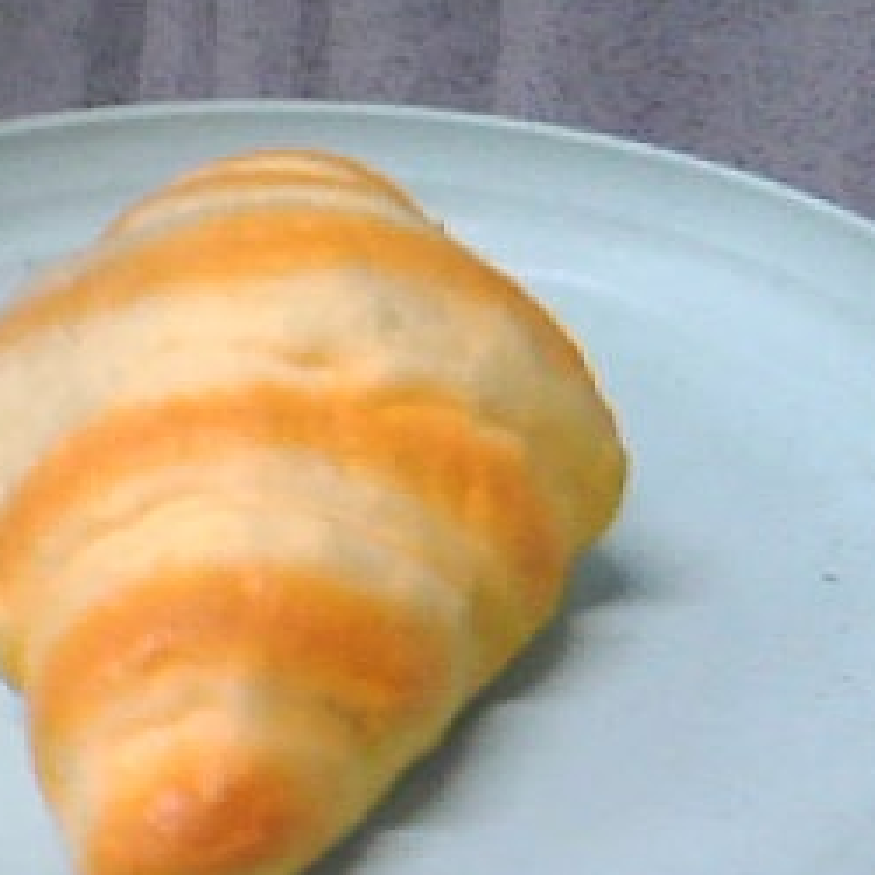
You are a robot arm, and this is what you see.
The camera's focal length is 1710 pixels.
The straight-line distance between the pale mint round plate at [866, 617] and the bread at [285, 463] is 8.5 cm.
Measured from the camera, the pale mint round plate is 22.2 cm away.
From where the picture was taken, the bread is about 18.4 cm away.
The width across the bread works out to 7.5 cm.
